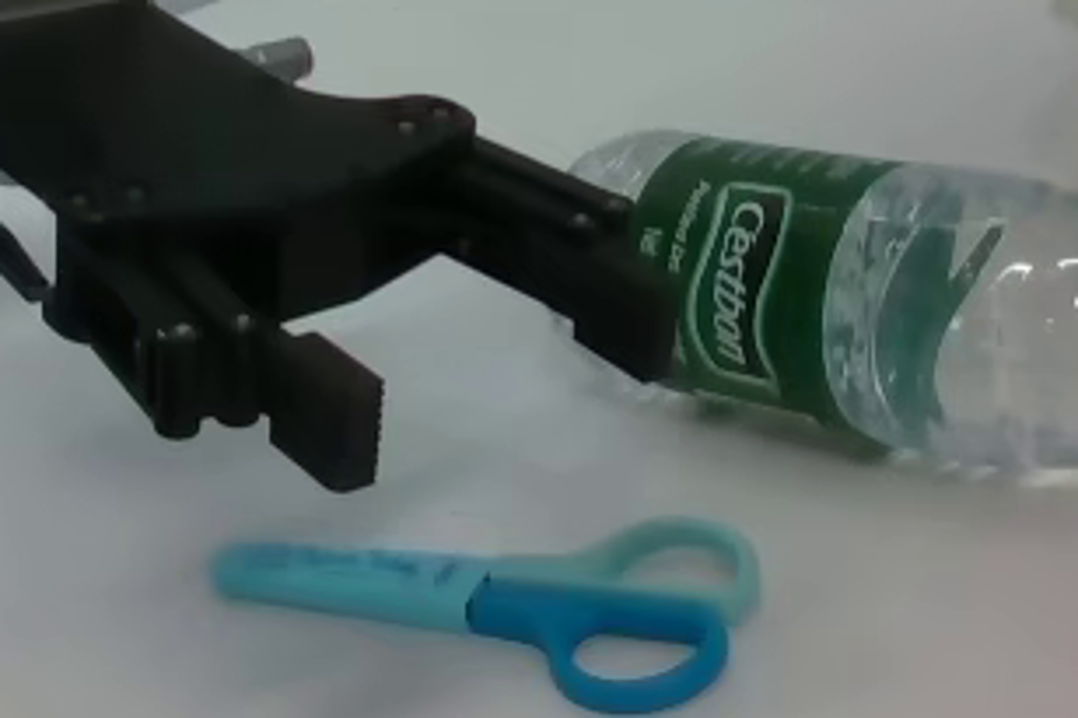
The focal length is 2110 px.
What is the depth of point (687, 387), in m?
0.479
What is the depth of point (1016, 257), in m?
0.423
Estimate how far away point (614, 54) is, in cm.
74.6
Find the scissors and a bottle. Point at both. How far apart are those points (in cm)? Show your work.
Scissors: at (516, 597), depth: about 42.9 cm
Bottle: at (918, 295), depth: about 42.7 cm
Gap in the image plane: about 10.1 cm
Depth gap = 42.9 - 42.7 = 0.2 cm
Total distance = sqrt(gap in the image plane^2 + depth gap^2) = sqrt(10.1^2 + 0.2^2) = 10.1 cm
